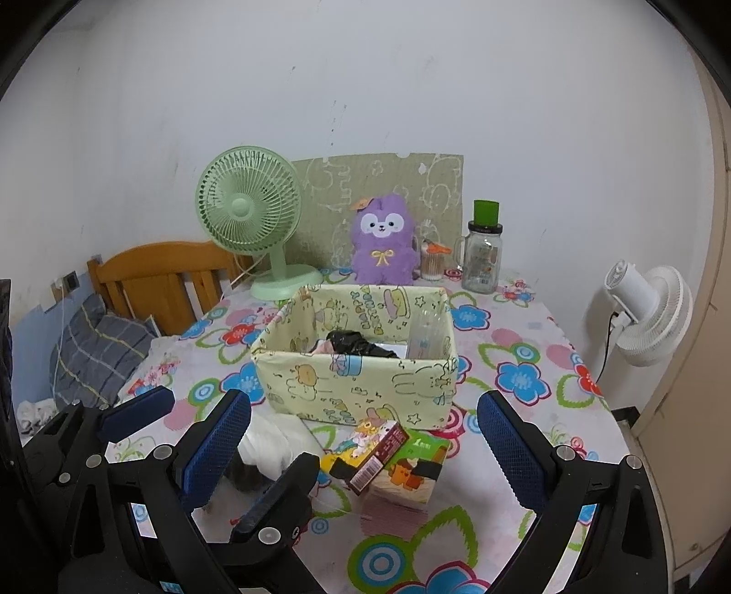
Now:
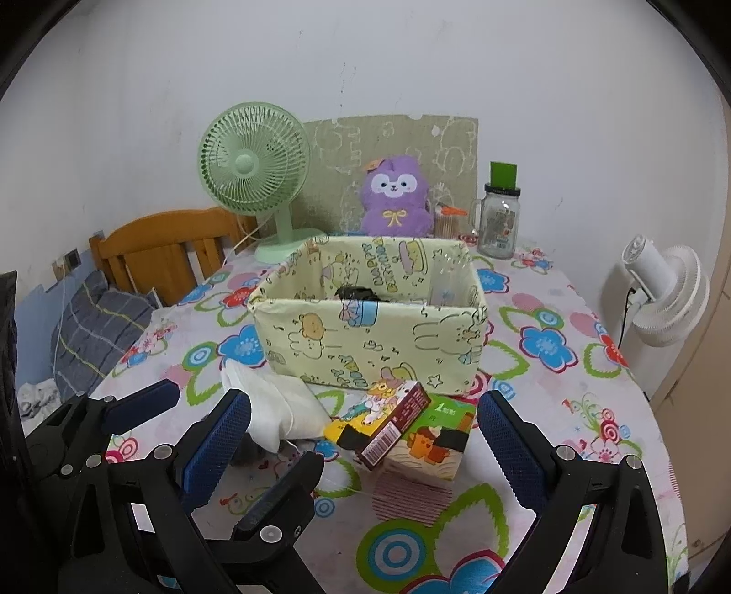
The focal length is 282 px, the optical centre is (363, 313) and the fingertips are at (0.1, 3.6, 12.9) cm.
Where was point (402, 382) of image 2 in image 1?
[384, 421]
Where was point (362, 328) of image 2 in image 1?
[349, 377]
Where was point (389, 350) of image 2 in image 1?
[373, 394]
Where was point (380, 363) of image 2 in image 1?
[365, 404]
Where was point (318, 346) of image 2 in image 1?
[312, 390]
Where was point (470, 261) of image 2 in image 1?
[447, 310]
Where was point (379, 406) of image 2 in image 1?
[364, 442]
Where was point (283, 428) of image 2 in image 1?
[285, 462]
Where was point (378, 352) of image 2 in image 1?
[364, 396]
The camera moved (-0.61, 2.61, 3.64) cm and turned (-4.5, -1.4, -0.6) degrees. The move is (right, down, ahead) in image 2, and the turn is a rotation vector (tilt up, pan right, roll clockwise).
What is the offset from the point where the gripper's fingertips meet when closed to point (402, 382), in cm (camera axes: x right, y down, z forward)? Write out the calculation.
In image 1: (384, 421)
Lens distortion: too large to triangulate
Estimated depth ≈ 21.2 cm
Right of the camera = (x − centre x) × depth ÷ focal length = (402 − 363) × 21.2 ÷ 282 = 2.9 cm
Down from the camera = (y − centre y) × depth ÷ focal length = (382 − 313) × 21.2 ÷ 282 = 5.2 cm
Offset = (right, down, depth) − fingertips = (2.9, 5.2, 21.2) − (0.1, 3.6, 12.9) = (2.8, 1.6, 8.3) cm
Is that point where the fingertips would close? no
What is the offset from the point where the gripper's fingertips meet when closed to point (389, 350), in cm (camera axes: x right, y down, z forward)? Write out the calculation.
In image 1: (373, 394)
Lens distortion: too large to triangulate
Estimated depth ≈ 22.2 cm
Right of the camera = (x − centre x) × depth ÷ focal length = (389 − 363) × 22.2 ÷ 282 = 2.0 cm
Down from the camera = (y − centre y) × depth ÷ focal length = (350 − 313) × 22.2 ÷ 282 = 2.9 cm
Offset = (right, down, depth) − fingertips = (2.0, 2.9, 22.2) − (0.1, 3.6, 12.9) = (1.9, -0.7, 9.3) cm
Is that point where the fingertips would close? no
